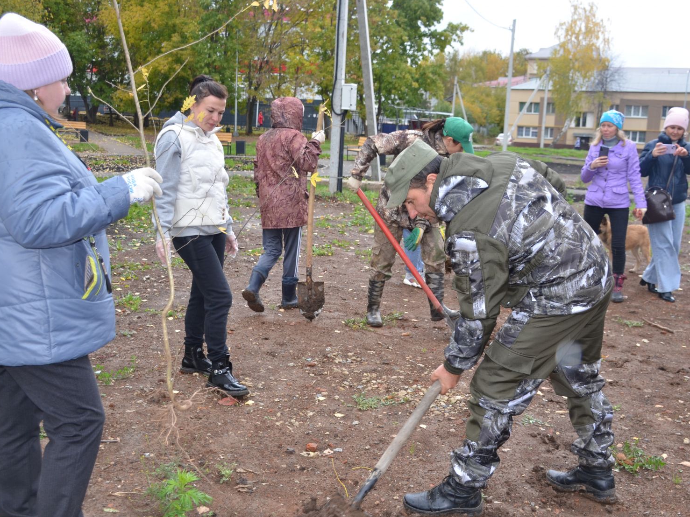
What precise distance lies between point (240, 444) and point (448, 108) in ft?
194

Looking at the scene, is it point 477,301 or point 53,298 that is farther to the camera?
point 477,301

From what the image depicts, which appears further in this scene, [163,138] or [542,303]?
[163,138]

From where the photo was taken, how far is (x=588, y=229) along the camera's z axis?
3.00 m

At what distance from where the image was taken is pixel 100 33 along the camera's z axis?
32.3 m

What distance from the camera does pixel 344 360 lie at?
5132 mm

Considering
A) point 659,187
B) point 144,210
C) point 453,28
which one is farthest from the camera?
point 453,28

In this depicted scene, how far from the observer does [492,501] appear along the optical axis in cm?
333

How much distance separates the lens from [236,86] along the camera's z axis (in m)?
22.9

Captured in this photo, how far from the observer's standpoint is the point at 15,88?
230 centimetres

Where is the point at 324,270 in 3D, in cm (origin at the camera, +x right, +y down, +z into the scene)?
(-24, 15, 790)

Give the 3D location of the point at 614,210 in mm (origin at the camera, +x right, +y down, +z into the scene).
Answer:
(2827, -503, 6893)

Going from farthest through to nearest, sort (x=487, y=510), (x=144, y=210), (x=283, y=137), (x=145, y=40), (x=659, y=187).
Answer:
(x=145, y=40), (x=144, y=210), (x=659, y=187), (x=283, y=137), (x=487, y=510)

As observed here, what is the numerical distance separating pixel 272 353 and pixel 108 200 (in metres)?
3.05

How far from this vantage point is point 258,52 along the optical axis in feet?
87.7

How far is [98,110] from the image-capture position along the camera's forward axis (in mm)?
34390

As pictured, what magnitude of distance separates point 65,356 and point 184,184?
2.05 metres

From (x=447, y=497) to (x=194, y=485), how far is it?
125 centimetres

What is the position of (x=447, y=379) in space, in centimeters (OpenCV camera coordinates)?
(47, 55, 301)

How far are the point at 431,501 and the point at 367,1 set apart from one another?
89.2 ft

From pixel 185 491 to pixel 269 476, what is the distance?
58 centimetres

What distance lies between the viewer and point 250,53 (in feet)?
86.8

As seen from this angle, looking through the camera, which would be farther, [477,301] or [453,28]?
[453,28]
